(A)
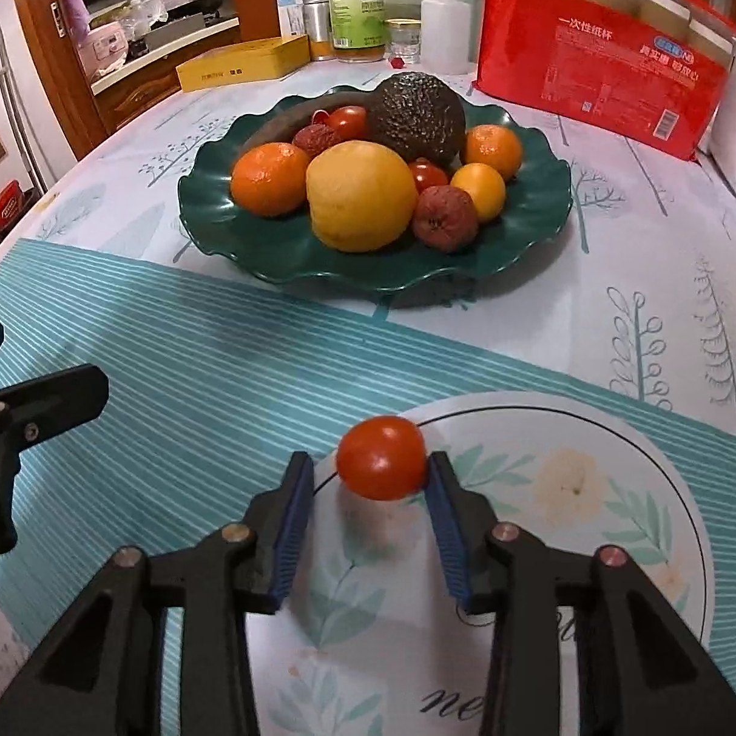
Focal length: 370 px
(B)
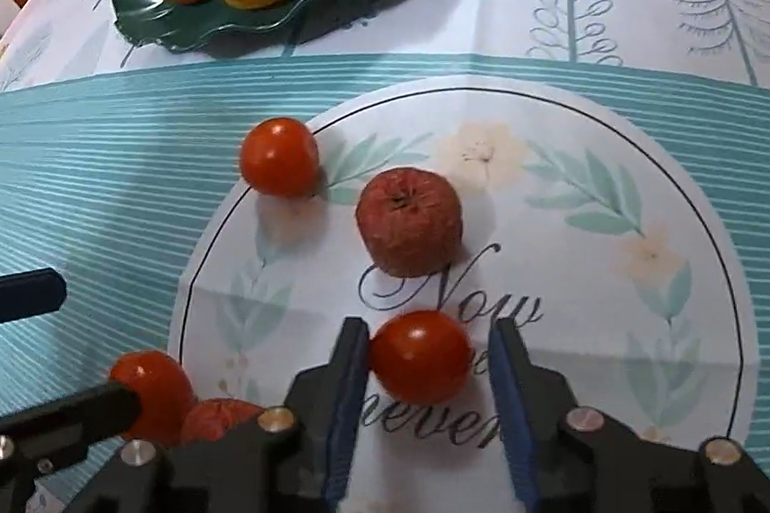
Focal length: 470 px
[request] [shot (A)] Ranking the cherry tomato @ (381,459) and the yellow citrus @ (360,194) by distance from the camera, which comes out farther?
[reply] The yellow citrus
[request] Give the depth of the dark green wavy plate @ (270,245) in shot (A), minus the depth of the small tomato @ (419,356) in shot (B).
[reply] 6.6 centimetres
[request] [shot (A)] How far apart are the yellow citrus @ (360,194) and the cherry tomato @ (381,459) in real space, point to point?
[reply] 10.4 centimetres
